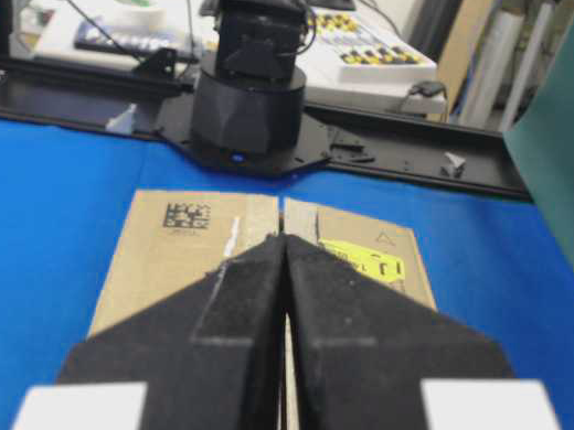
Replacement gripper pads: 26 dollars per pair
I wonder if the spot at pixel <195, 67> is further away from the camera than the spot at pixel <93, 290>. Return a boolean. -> true
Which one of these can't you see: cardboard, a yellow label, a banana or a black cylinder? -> Banana
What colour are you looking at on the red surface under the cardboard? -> Blue
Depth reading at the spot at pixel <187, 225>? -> 48.0 centimetres
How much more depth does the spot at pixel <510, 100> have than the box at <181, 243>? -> 216.7 centimetres
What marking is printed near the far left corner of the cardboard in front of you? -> There is a dark, blocky code printed there, like a QR code.
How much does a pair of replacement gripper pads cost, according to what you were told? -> A pair of replacement gripper pads costs 26 dollars.
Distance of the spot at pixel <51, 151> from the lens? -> 75.5 centimetres
